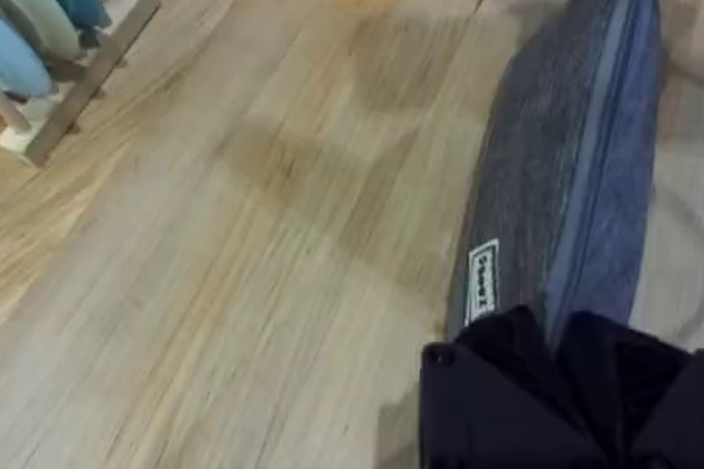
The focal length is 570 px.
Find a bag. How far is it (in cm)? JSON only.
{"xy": [554, 233], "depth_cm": 20.5}
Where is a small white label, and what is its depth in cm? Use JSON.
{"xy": [484, 257], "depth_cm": 23.3}
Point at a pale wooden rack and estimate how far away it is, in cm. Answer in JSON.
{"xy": [38, 117], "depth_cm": 28.2}
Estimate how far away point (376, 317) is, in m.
0.273
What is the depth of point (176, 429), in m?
0.245
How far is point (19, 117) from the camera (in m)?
0.271
